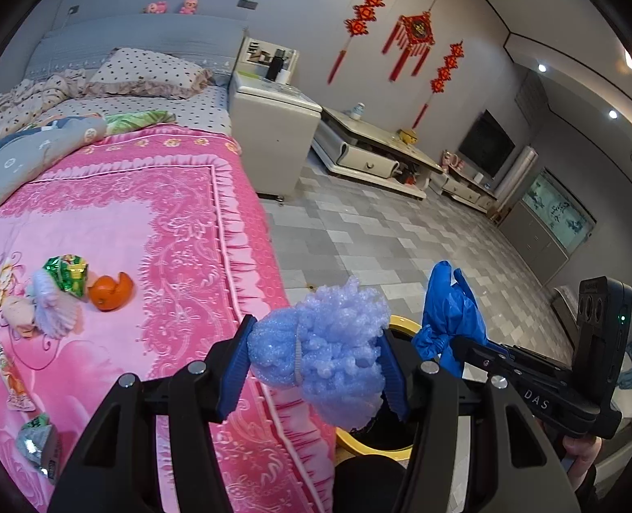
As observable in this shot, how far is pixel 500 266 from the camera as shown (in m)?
2.429

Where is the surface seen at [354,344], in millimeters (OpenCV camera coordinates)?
(15, 33, 89)

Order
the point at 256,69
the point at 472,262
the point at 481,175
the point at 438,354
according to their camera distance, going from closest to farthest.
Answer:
the point at 438,354 → the point at 256,69 → the point at 472,262 → the point at 481,175

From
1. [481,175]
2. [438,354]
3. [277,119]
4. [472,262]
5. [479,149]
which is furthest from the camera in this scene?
[481,175]

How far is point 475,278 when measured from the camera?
1845mm

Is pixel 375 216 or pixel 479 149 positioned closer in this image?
pixel 375 216

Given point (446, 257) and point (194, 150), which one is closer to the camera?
point (194, 150)

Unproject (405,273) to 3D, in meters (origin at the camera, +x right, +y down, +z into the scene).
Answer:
(0.543, 0.103, 1.445)

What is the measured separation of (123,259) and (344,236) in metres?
1.273

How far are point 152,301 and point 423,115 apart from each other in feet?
10.613

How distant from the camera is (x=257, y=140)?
1.113m

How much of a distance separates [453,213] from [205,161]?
125.92 inches

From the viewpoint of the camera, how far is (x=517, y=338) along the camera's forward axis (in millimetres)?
1494

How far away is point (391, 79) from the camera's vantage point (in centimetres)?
205.8

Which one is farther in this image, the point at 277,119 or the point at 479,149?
the point at 479,149

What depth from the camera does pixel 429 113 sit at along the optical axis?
249.2 centimetres

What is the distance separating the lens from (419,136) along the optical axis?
2.726m

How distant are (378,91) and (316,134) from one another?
0.850m

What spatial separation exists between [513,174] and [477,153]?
128.1cm

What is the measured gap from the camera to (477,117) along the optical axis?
104.96 inches

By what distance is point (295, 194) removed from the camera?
1.593 m

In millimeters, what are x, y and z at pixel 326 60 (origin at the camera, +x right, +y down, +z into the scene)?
(104, -1804, 1776)

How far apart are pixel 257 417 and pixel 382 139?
2.227 meters
